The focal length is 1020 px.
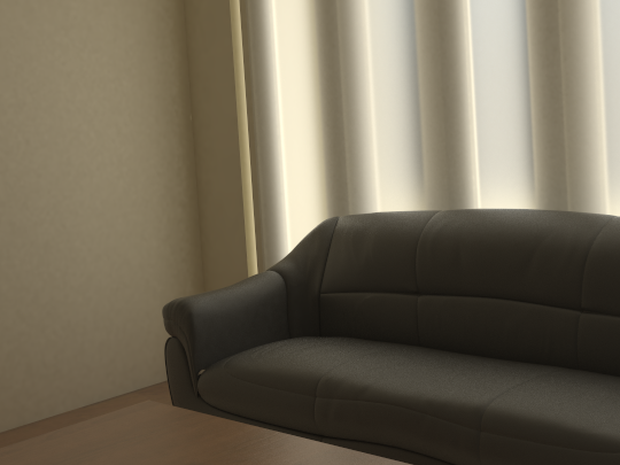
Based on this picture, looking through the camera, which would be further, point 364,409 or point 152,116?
point 152,116

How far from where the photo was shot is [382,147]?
4438 mm

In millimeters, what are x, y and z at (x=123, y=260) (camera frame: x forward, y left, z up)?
(5024, 917, -134)

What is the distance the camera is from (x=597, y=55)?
370 centimetres

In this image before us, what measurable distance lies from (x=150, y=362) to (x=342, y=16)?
1995mm

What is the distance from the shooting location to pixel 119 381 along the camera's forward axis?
505cm

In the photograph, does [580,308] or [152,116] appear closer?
[580,308]

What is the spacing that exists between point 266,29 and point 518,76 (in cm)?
140

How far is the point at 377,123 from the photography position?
4442 millimetres

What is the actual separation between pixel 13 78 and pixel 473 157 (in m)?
2.07

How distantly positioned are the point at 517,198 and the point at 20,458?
2.16 meters

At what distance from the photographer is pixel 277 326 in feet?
13.7

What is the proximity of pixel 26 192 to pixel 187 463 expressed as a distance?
234 centimetres

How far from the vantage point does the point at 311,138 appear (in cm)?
472

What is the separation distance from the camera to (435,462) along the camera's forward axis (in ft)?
10.4

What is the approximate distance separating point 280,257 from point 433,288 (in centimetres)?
129

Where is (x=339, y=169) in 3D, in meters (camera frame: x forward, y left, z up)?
(4.63, -0.13, 0.29)

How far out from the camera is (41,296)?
470 centimetres

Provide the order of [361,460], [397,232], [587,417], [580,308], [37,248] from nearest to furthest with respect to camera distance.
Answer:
[361,460] → [587,417] → [580,308] → [397,232] → [37,248]

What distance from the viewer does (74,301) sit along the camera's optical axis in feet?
15.8

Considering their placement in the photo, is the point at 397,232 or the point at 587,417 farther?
the point at 397,232

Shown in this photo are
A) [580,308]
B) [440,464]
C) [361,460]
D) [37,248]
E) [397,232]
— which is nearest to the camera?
[361,460]

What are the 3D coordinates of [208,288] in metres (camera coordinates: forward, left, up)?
(5.40, 0.54, -0.29)
